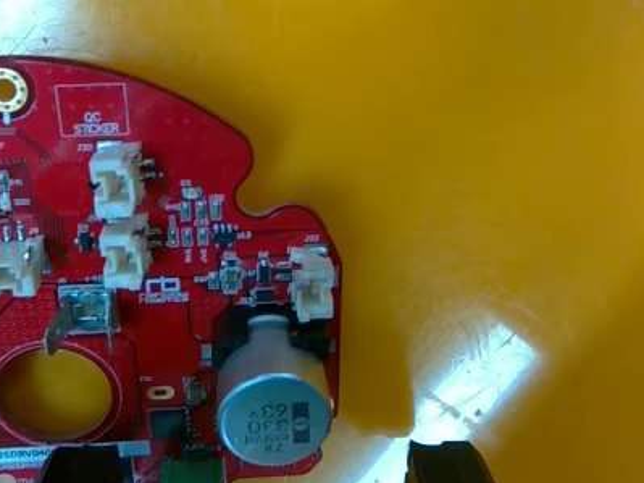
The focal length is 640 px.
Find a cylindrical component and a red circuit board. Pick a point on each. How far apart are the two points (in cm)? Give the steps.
Cylindrical component: at (268, 399), depth ~ 8.4 cm
Red circuit board: at (167, 335), depth ~ 9.9 cm
Gap across the image ~ 1.6 cm
Depth gap = 9.9 - 8.4 = 1.5 cm
Total distance = sqrt(gap across the image**2 + depth gap**2) = sqrt(1.6**2 + 1.5**2) = 2.2 cm
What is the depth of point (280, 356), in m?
0.086
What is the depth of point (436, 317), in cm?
11.1
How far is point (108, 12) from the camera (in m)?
0.097
